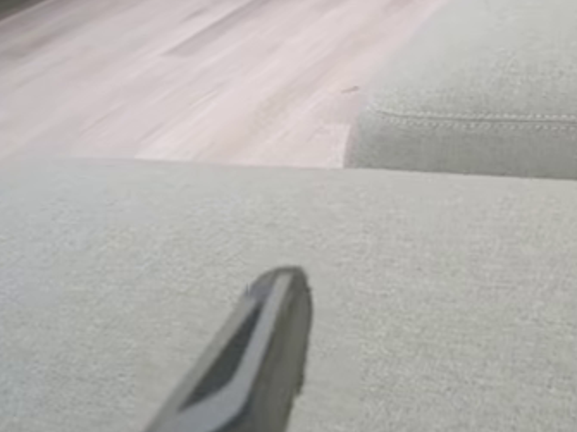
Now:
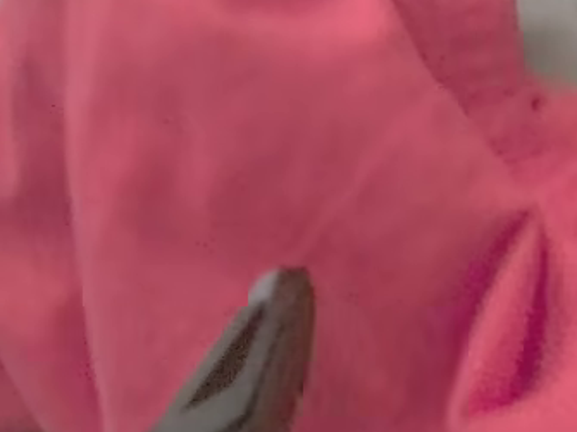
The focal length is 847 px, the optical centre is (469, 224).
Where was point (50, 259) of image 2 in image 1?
out of view
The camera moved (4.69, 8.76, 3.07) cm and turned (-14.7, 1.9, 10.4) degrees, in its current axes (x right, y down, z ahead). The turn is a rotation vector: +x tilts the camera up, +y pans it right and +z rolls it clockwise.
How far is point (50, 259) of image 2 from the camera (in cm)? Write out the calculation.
Match in image 1: out of view, so can't triangulate
Estimated depth ≈ 16.1 cm
